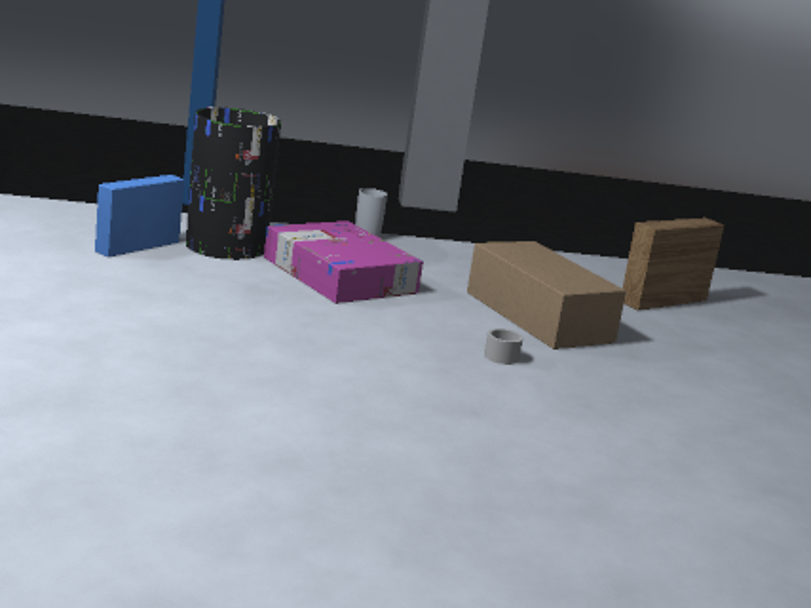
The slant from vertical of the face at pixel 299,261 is 0 deg.
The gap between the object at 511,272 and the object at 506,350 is 1.7 in.
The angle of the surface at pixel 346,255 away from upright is 90 deg.
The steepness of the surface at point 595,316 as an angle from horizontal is 90 deg.
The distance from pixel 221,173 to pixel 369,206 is 7.5 in.
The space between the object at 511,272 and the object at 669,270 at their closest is 3.3 in.
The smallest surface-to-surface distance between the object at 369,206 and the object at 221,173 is 4.4 in.
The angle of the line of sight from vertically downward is 70 deg.
